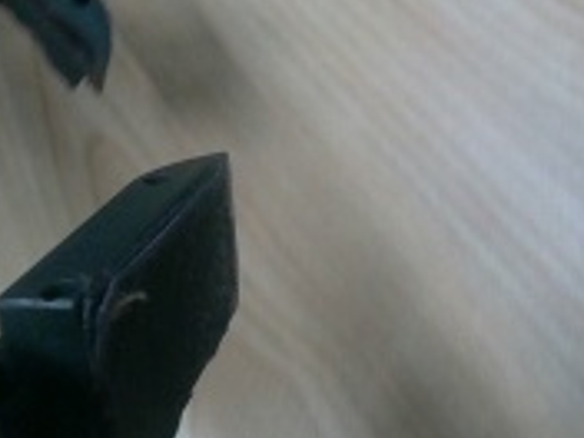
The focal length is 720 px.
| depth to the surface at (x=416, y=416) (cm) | 12.6 |
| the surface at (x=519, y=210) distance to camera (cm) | 13.9 |
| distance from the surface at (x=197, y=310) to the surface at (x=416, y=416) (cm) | 5.6 |
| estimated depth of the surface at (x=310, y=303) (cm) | 14.3 |
